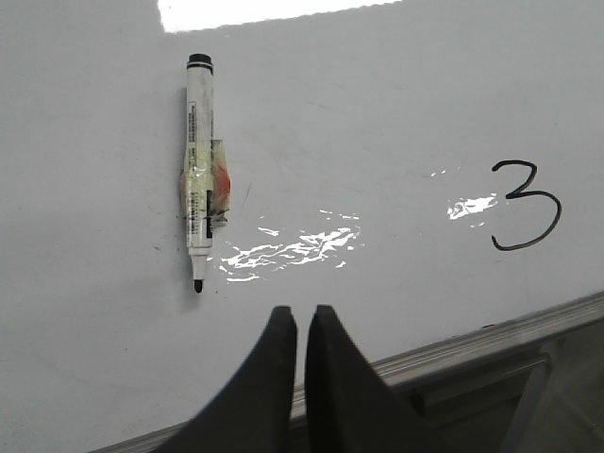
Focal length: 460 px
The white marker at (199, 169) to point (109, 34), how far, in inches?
4.0 inches

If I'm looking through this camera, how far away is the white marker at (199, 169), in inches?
10.4 inches

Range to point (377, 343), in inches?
12.2 inches

